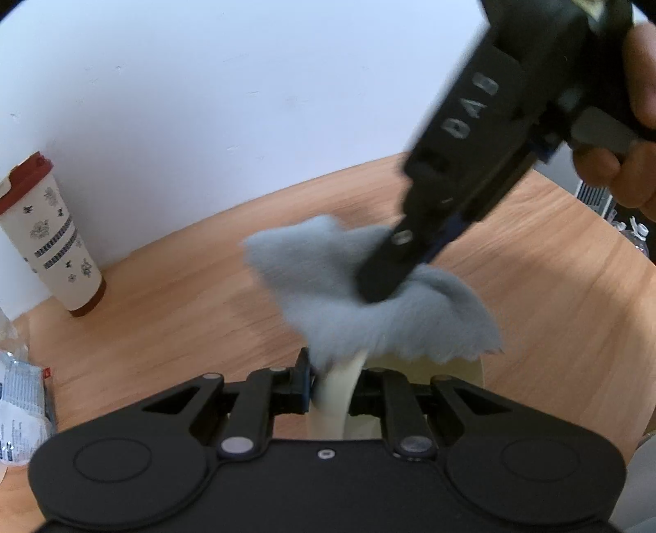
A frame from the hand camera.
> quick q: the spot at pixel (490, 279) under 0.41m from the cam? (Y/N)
Y.
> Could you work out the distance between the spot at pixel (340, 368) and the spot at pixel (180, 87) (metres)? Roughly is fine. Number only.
0.32
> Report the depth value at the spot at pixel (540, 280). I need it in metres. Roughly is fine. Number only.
0.24
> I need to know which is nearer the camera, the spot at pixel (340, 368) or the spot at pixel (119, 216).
spot at pixel (340, 368)
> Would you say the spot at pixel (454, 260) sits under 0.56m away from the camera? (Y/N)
Y.
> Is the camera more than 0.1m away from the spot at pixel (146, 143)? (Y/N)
Y.
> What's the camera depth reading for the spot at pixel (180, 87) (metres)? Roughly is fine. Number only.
0.26
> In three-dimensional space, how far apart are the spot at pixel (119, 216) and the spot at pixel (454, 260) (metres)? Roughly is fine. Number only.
0.38
